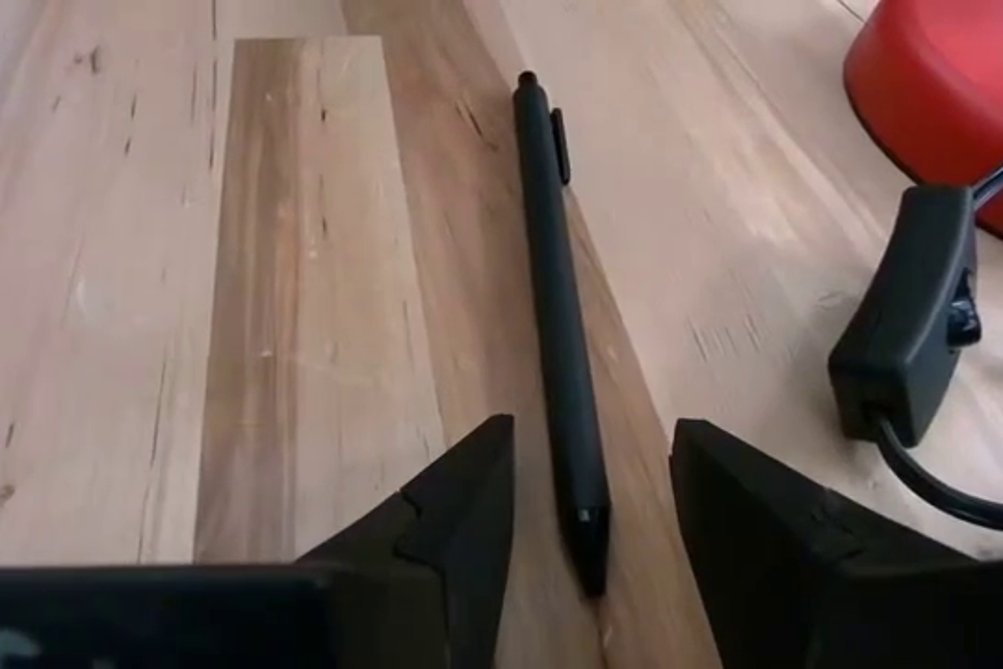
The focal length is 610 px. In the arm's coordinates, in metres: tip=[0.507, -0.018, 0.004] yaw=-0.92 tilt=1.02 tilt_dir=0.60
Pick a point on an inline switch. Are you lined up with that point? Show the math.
Inline switch: pixel (905, 326)
Spot straight below the gripper: (599, 449)
Error right in the image: about 0.055 m
Error up in the image: about 0.018 m
Image right, in the arm's axes = (cos(yaw), sin(yaw)) = (cos(-0.92), sin(-0.92)) = (0.606, -0.796)
Image up, in the arm's axes = (-sin(yaw), cos(yaw)) = (0.796, 0.606)
Move = error right * image right + error up * image up = 0.055 * (0.606, -0.796) + 0.018 * (0.796, 0.606) = (0.048, -0.033) m
New position = tip + move = (0.507, -0.018) + (0.048, -0.033) = (0.555, -0.051) m
Distance to move = sqrt(0.048^2 + (-0.033)^2) = 0.058 m
Lined up (within 0.02 m)? 0.058 >= 0.02, so no
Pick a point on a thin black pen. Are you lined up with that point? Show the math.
Thin black pen: pixel (561, 318)
Spot straight below the gripper: (599, 449)
Error right in the image: about -0.007 m
Error up in the image: about 0.029 m
Image right, in the arm's axes = (cos(yaw), sin(yaw)) = (cos(-0.92), sin(-0.92)) = (0.606, -0.796)
Image up, in the arm's axes = (-sin(yaw), cos(yaw)) = (0.796, 0.606)
Move = error right * image right + error up * image up = -0.007 * (0.606, -0.796) + 0.029 * (0.796, 0.606) = (0.019, 0.023) m
New position = tip + move = (0.507, -0.018) + (0.019, 0.023) = (0.526, 0.005) m
Distance to move = sqrt(0.019^2 + 0.023^2) = 0.030 m
Lined up (within 0.02 m)? 0.030 >= 0.02, so no
